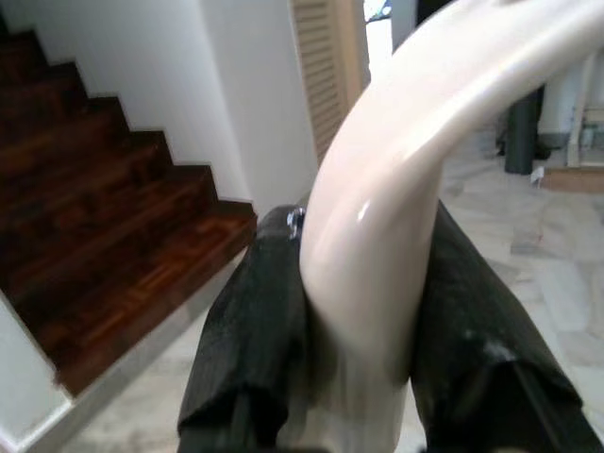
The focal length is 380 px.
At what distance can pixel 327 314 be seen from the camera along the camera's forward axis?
0.06 metres

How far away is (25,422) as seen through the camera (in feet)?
3.00

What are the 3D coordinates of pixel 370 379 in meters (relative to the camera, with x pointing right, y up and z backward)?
(0.012, -0.028, -0.066)

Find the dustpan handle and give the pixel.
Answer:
(396, 179)

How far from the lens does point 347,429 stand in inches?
2.85

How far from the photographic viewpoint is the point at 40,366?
0.92m

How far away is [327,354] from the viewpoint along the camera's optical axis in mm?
65

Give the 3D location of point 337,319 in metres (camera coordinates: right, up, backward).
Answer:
(0.006, -0.017, -0.062)

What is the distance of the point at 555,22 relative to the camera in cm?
6.6

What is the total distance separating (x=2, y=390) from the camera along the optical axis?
870 mm

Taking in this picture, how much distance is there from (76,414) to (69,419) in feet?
0.06

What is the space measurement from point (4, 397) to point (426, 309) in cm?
114.9

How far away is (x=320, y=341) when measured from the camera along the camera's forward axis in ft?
0.21
